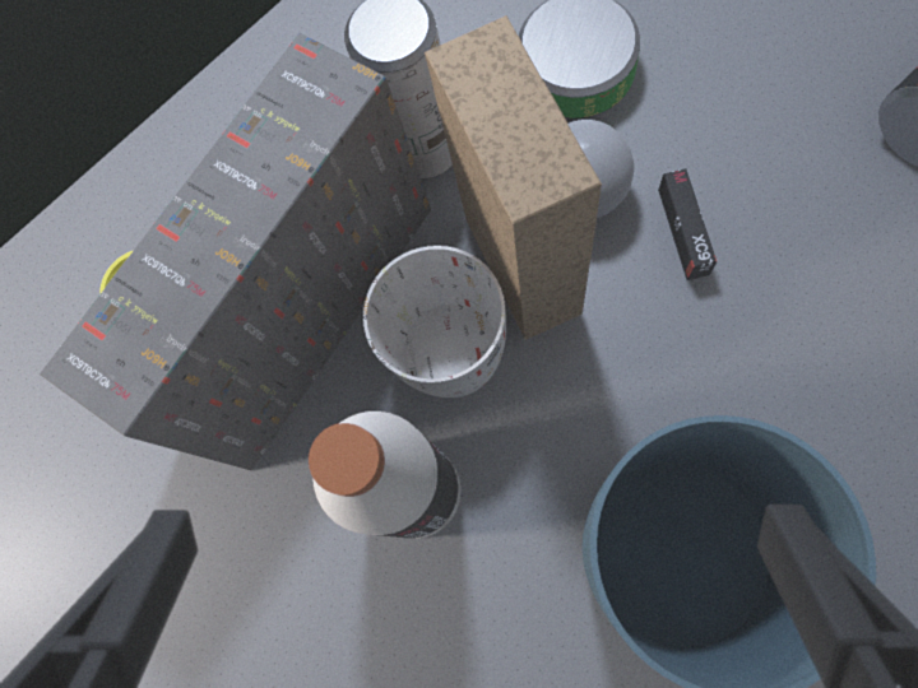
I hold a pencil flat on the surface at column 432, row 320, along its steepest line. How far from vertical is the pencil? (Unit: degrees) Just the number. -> 90
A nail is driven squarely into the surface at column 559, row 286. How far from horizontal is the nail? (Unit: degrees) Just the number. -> 0
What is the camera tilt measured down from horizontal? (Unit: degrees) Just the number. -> 73
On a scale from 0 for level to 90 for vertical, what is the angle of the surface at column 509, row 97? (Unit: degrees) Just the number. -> 0
